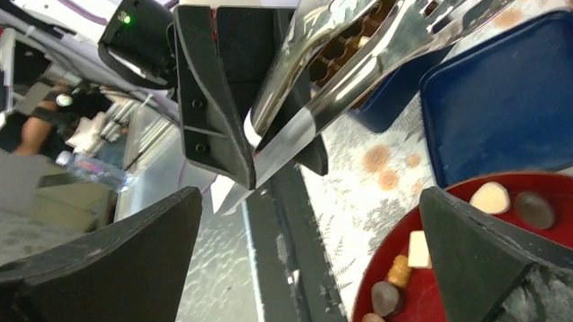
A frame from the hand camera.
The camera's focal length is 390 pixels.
As far as I can tell, the chocolate at 386,295 is 0.39m from the camera.
Side to side, the width of the chocolate at 386,295 is about 0.03m.
